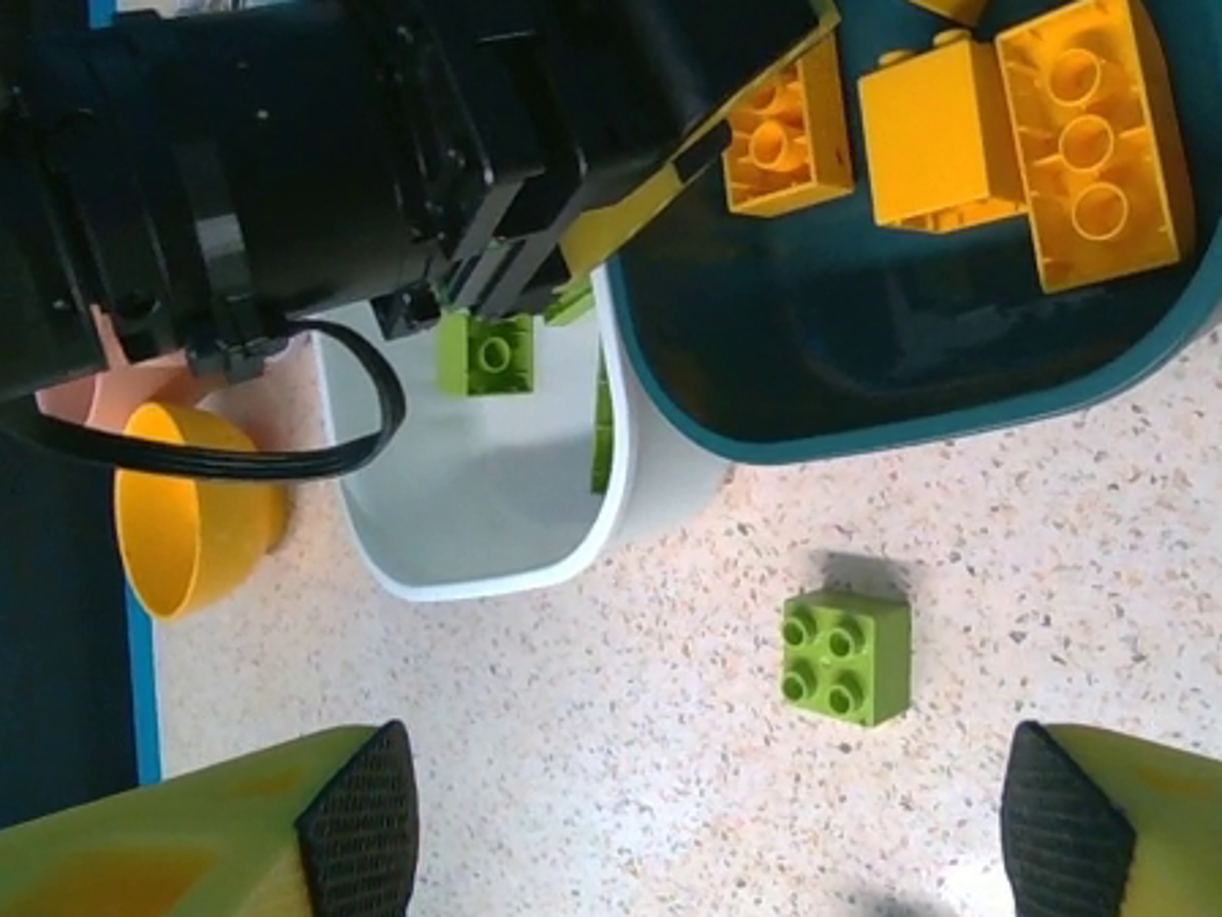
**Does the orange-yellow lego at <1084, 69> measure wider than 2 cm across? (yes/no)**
Yes

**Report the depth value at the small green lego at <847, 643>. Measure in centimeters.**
Roughly 29.7 cm

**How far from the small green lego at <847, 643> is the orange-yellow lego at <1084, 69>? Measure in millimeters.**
Roughly 161 mm

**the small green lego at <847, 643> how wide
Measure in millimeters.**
Roughly 36 mm

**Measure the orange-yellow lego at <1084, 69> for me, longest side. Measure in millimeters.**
Roughly 63 mm

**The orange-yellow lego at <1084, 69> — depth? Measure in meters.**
Roughly 0.243 m

